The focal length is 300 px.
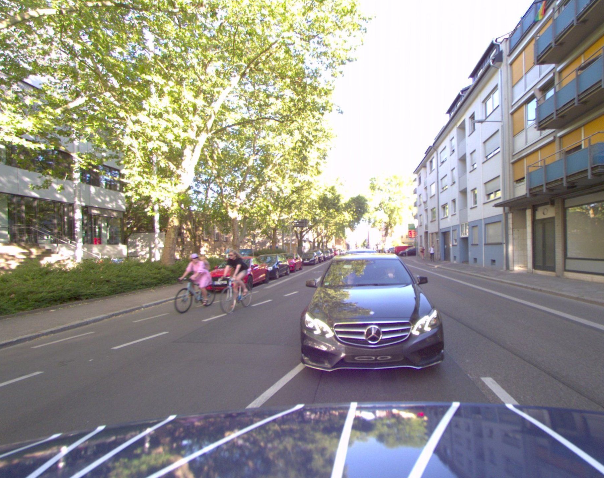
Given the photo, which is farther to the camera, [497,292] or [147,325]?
[497,292]

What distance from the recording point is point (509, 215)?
15.3m

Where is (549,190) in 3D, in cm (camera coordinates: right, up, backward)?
(944, 185, -1006)

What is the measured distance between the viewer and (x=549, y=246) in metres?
12.1

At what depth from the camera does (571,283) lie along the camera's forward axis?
1010cm

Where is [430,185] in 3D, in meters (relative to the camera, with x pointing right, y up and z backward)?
(15.68, 6.37, -34.25)

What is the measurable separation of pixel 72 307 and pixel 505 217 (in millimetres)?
19305

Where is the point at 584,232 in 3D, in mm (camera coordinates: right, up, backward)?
(11901, 299, -10794)

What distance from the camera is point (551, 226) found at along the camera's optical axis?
38.9 feet

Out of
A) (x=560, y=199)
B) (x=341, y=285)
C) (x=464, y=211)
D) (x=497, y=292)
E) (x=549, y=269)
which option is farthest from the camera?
(x=464, y=211)

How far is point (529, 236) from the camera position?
13423 mm

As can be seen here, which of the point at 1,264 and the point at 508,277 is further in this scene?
the point at 1,264

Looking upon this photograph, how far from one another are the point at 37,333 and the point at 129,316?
6.90ft

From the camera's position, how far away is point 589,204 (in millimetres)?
9648

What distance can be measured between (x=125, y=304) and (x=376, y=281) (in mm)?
8938

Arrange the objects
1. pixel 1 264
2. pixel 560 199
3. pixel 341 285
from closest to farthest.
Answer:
pixel 341 285
pixel 560 199
pixel 1 264

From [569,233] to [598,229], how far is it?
1.19 metres

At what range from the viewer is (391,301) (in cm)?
406

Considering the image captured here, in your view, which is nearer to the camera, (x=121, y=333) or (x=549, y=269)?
(x=121, y=333)

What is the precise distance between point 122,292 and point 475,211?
69.8 feet

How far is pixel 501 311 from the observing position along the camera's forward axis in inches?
274

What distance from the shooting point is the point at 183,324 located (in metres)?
7.88

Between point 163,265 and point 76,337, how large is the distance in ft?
28.0
